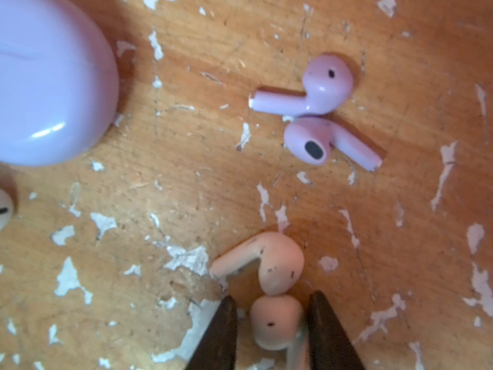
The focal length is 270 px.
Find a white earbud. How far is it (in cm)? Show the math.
Location: (273, 248)
Opposite edges: (231, 249), (301, 273)
Span in the image = sqrt((301 - 231)^2 + (273 - 249)^2) = 74 px
Actual span: about 2.4 cm
Depth = focal length * actual span / span in the image = 270 * 2.4 / 74 = 8.8 cm
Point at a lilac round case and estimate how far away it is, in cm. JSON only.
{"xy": [22, 67], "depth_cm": 7.5}
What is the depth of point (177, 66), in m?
0.09
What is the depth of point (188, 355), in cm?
10.0
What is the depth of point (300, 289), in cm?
9.7
